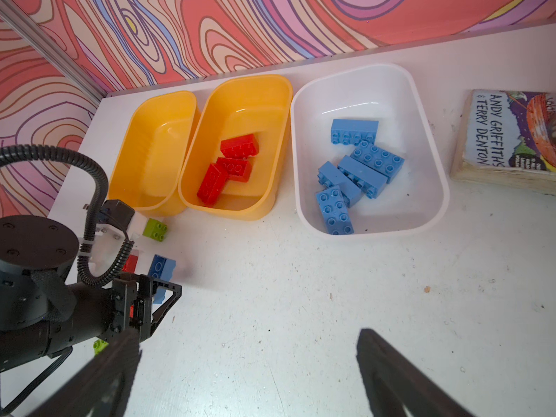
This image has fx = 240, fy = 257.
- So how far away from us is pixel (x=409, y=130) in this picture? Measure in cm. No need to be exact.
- 36cm
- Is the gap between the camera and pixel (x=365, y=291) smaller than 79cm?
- Yes
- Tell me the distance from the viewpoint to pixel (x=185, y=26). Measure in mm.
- 485mm
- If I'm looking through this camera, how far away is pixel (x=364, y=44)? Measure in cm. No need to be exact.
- 48cm
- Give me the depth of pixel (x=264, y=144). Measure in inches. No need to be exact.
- 17in
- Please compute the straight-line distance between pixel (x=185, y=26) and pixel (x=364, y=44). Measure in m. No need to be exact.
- 0.37m
